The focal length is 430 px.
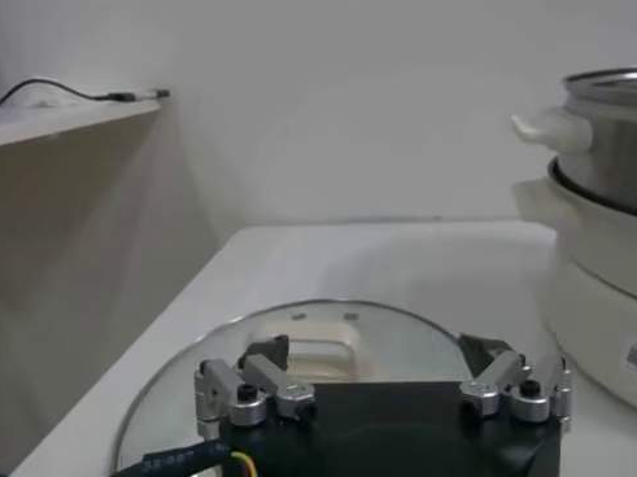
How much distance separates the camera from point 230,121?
26.18 inches

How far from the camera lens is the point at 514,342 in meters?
0.374

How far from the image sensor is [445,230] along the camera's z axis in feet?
2.048

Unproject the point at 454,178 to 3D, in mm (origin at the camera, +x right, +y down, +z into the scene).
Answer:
(207, -91, 631)

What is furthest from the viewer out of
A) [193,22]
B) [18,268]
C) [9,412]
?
[9,412]

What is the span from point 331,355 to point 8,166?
0.735m

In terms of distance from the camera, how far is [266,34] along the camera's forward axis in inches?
23.83

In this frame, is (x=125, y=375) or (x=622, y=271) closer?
(x=622, y=271)

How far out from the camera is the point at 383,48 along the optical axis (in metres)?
0.581

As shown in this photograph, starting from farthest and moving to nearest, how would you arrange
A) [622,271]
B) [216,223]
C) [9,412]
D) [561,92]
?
[9,412] > [216,223] > [561,92] > [622,271]

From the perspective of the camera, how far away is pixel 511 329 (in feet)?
1.289

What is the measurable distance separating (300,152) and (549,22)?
1.251ft

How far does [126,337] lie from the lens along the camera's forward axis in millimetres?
876

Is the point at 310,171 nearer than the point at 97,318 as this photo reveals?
Yes

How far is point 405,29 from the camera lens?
1.853ft

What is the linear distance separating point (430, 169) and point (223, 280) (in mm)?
338

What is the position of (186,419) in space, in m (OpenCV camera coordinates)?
(-0.103, 0.142, 0.341)

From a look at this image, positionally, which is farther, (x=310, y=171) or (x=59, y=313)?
(x=59, y=313)

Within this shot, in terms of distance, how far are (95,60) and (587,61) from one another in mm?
704

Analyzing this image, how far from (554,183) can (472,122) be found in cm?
31.0

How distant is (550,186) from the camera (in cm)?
32.1

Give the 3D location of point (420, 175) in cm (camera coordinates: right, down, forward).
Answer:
(15.7, -9.6, 63.9)

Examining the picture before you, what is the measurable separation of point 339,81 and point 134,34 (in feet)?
1.011
